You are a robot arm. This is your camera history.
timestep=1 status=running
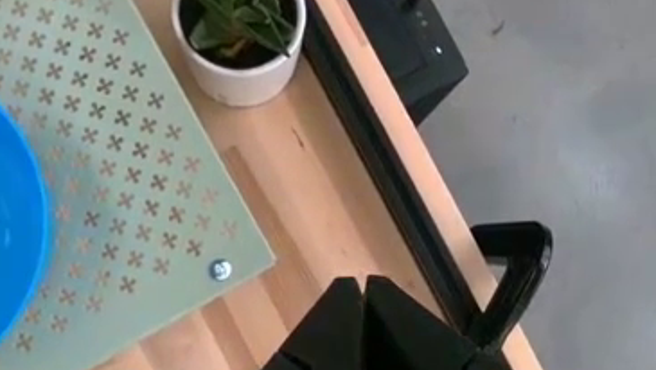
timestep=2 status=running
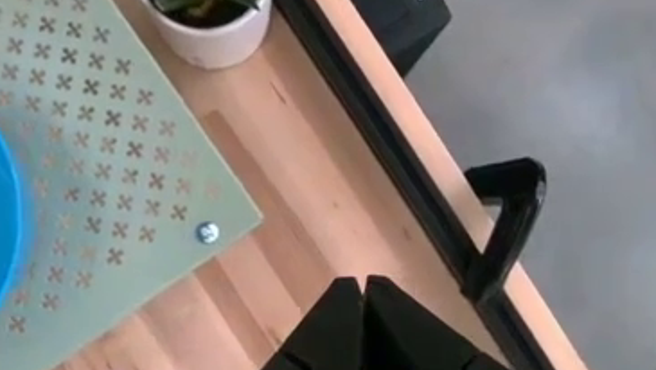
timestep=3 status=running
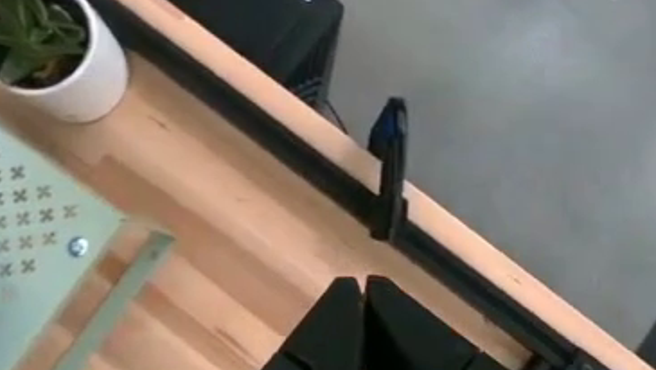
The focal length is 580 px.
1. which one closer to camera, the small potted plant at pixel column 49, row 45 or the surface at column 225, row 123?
the small potted plant at pixel column 49, row 45
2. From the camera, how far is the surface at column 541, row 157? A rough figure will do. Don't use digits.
one hundred thirty centimetres
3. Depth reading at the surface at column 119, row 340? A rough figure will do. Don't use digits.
forty centimetres
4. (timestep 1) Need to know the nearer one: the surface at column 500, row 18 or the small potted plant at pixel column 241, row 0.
the small potted plant at pixel column 241, row 0
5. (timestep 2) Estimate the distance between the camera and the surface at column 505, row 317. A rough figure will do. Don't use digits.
thirty-eight centimetres
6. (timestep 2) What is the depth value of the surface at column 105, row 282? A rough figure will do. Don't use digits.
twenty-four centimetres
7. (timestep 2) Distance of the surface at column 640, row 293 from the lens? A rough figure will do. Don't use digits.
one hundred twenty-nine centimetres
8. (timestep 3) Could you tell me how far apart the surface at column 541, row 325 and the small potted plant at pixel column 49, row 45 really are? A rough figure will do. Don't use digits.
thirty-seven centimetres
